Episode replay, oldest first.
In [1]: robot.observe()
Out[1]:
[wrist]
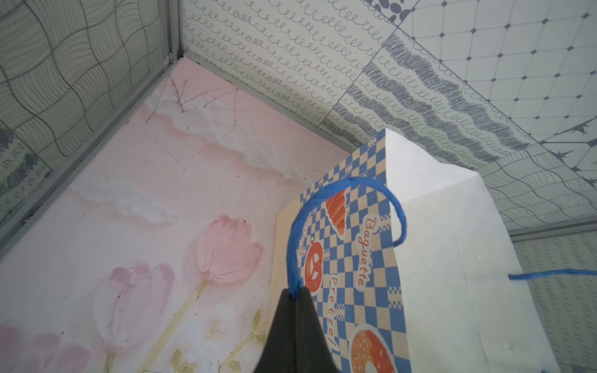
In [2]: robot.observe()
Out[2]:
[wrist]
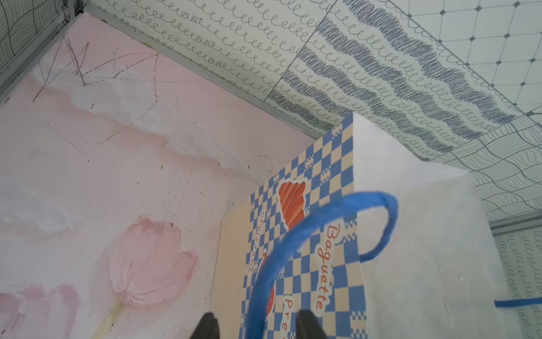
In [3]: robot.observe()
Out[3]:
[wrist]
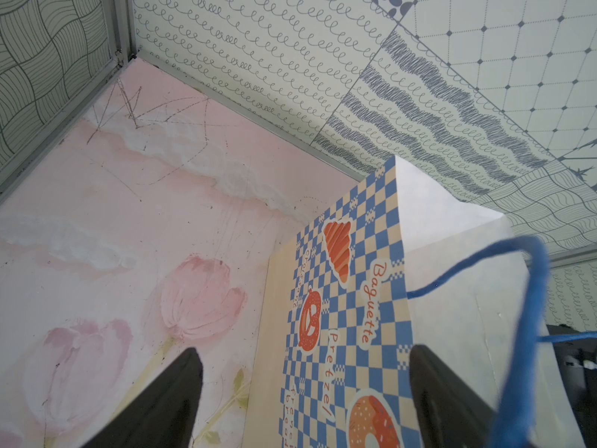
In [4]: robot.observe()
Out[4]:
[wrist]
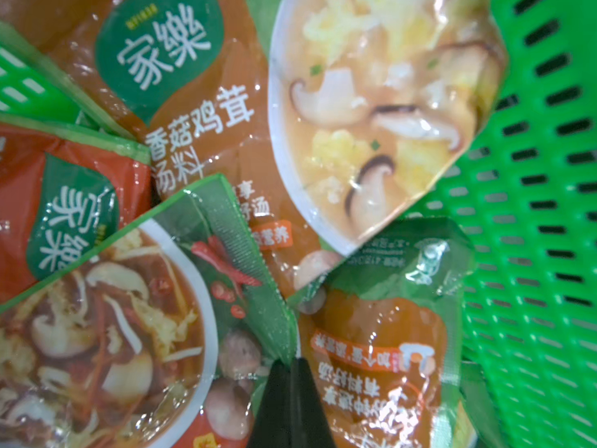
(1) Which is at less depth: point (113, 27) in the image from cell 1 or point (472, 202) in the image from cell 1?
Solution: Point (472, 202) in the image from cell 1, it seems.
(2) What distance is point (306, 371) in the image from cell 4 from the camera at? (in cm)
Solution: Its depth is about 8.7cm.
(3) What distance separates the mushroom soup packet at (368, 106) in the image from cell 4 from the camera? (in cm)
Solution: 7.9cm from the camera.
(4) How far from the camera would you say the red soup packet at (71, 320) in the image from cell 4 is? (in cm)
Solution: Close to 8.3cm.
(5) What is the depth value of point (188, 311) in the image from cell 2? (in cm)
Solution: Maybe 33.9cm.
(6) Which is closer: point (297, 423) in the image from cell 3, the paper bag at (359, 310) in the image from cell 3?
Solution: The paper bag at (359, 310) in the image from cell 3 is closest.
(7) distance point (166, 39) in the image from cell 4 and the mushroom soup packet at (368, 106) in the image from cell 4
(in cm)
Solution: Best guess: 6.2cm.
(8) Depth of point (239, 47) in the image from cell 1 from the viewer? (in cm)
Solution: Looks like 46.5cm.
